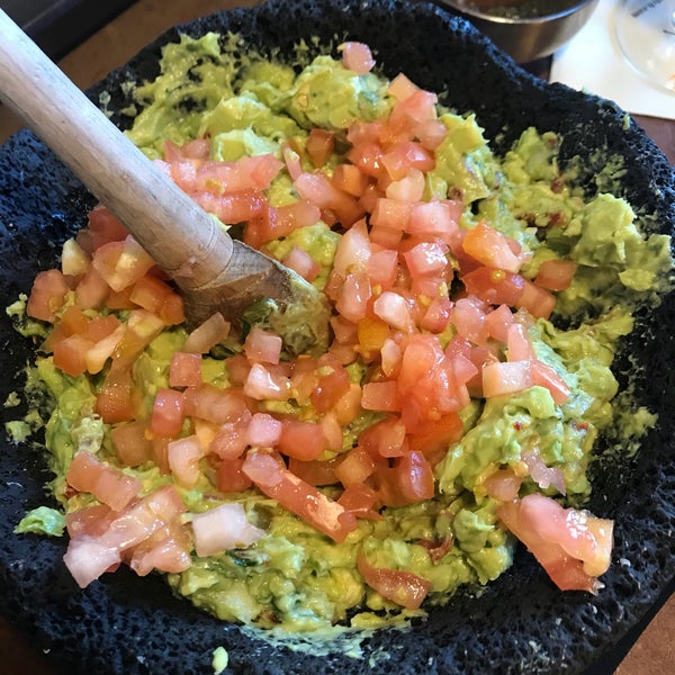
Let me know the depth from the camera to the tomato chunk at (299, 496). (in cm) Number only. 33.9
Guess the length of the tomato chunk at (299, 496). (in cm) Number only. 3.6
